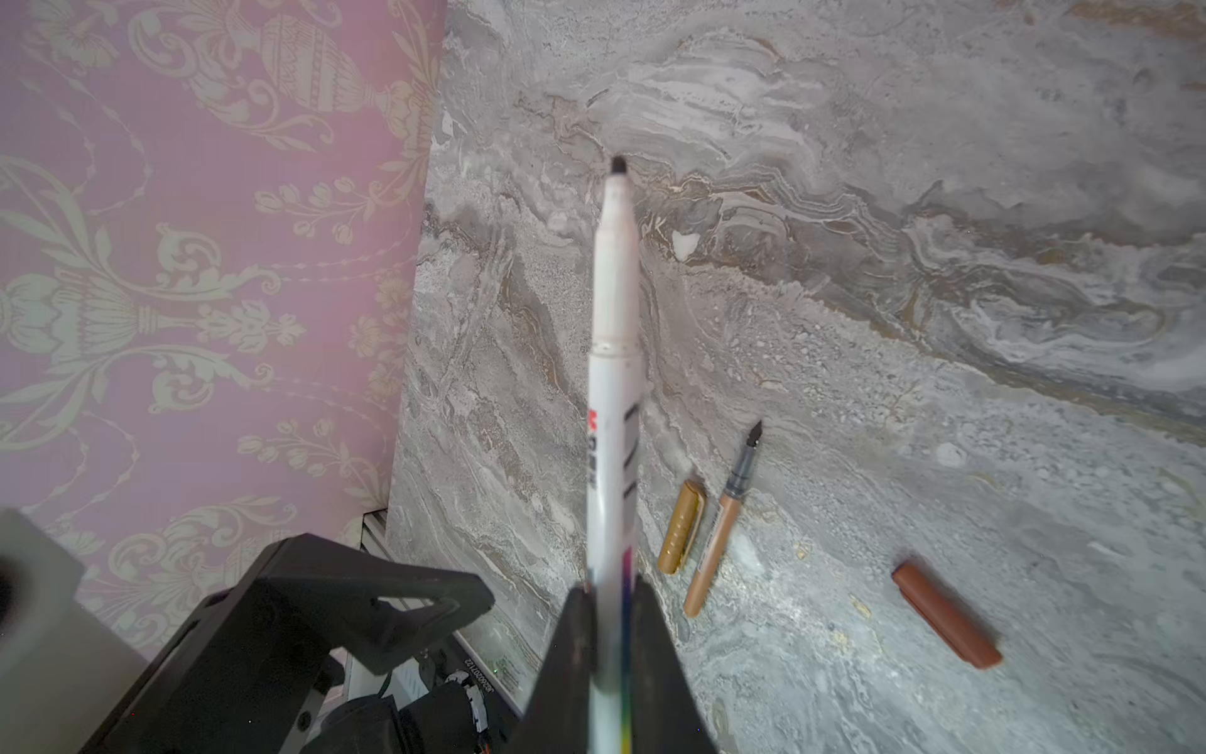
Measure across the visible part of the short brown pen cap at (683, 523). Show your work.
Actual size ≈ 6.0 cm
Endpoints: (667, 574), (697, 482)
Size in pixels = √((697 − 667)² + (574 − 482)²) = 97 px
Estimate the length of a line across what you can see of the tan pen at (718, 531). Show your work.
Actual size ≈ 12.1 cm
Endpoints: (686, 615), (761, 425)
Size in pixels = √((761 − 686)² + (615 − 425)²) = 204 px
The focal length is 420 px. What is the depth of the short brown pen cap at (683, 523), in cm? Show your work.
Depth = focal length × actual size ÷ size in pixels = 420 × 6.0 ÷ 97 = 26.0 cm
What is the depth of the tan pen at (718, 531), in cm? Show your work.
Depth = focal length × actual size ÷ size in pixels = 420 × 12.1 ÷ 204 = 24.9 cm
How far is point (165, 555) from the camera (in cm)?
46.5
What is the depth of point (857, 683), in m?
0.211
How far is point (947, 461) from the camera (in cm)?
19.0
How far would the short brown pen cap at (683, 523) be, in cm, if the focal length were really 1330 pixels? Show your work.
Depth = focal length × actual size ÷ size in pixels = 1330 × 6.0 ÷ 97 = 82.3 cm
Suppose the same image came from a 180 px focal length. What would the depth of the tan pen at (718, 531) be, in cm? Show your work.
Depth = focal length × actual size ÷ size in pixels = 180 × 12.1 ÷ 204 = 10.7 cm
